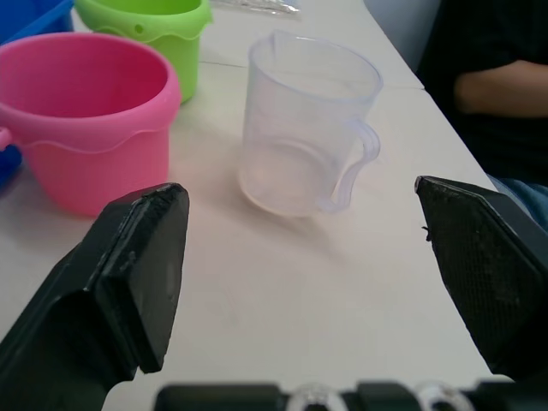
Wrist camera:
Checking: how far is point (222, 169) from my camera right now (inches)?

Looks like 10.3 inches.

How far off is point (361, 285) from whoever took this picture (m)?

I'd estimate 0.210 meters.

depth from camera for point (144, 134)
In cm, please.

17.9 centimeters or so.

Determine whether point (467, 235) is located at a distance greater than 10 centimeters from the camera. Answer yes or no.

no

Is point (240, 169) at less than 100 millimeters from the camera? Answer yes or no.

no

